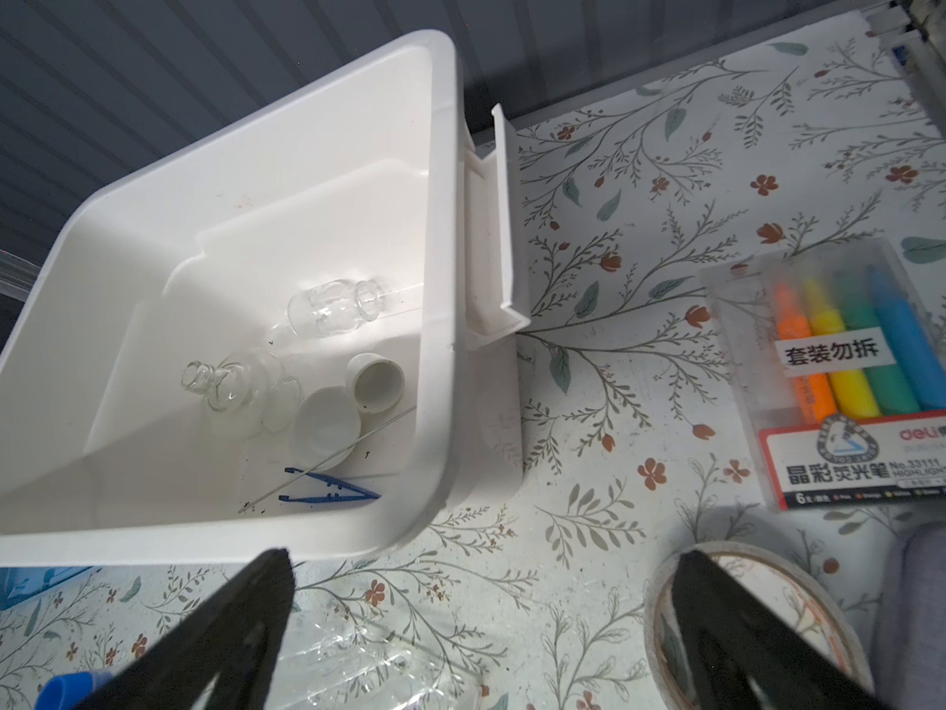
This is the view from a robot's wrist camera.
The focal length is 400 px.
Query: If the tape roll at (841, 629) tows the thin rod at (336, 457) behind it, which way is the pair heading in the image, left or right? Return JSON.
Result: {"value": "right"}
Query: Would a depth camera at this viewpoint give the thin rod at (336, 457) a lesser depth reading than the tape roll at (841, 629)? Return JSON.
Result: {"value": "no"}
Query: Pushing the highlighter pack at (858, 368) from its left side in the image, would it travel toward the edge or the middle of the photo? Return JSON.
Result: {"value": "the edge"}
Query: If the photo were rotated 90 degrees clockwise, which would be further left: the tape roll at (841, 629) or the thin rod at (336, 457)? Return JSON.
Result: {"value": "the tape roll"}
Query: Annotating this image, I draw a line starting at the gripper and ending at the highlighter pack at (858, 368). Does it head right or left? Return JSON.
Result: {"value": "right"}
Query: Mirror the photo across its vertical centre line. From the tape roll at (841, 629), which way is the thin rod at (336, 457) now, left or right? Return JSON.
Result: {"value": "right"}
